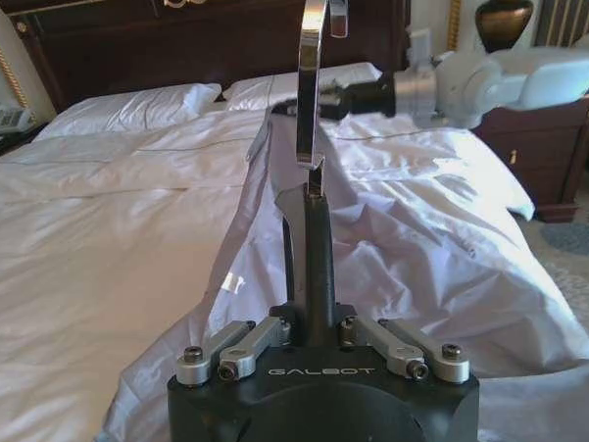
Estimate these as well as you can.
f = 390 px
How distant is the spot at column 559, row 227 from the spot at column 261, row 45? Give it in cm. ~160.4 cm.
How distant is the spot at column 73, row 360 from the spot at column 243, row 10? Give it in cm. ~169.8 cm.
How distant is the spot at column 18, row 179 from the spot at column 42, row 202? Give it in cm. ~16.1 cm.
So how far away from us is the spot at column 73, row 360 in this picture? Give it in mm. ~634 mm.
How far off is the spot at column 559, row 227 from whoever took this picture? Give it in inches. ~66.8 in.
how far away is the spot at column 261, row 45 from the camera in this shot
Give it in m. ~1.888 m.
